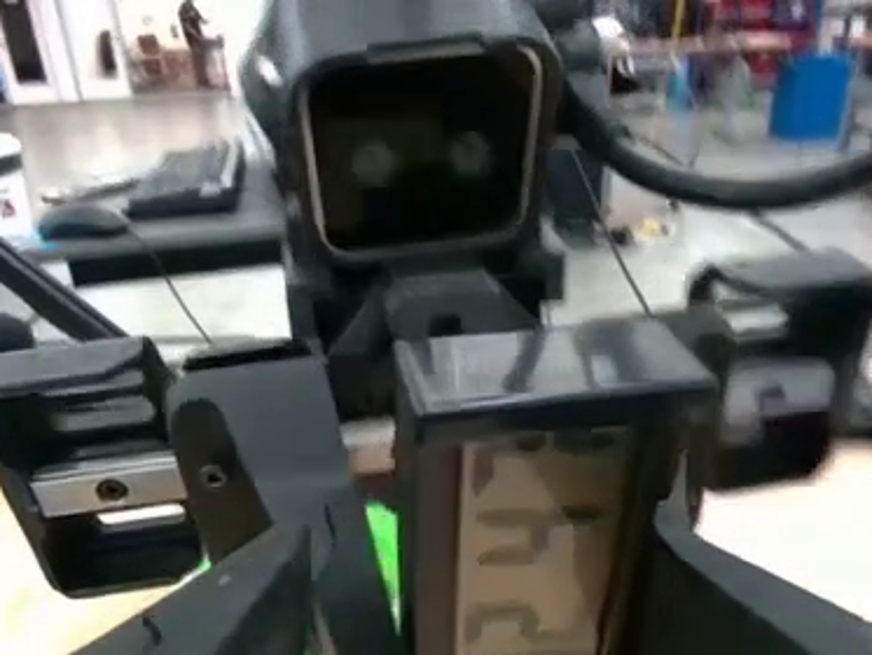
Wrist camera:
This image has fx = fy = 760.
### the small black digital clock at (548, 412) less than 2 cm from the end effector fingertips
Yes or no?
no

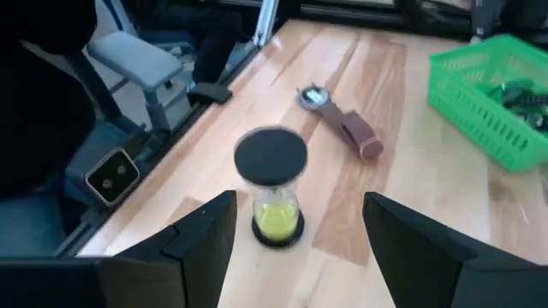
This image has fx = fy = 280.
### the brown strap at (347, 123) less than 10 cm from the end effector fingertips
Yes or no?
no

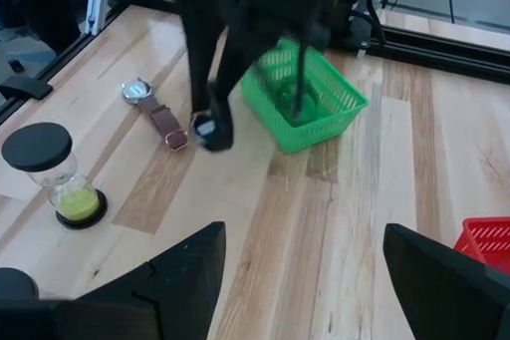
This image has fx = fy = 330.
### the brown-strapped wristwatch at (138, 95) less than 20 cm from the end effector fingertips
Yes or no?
no

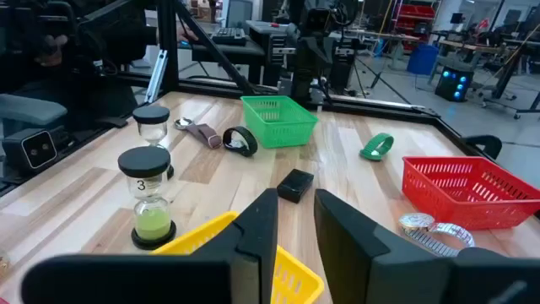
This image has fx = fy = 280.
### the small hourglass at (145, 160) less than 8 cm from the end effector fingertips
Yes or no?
no

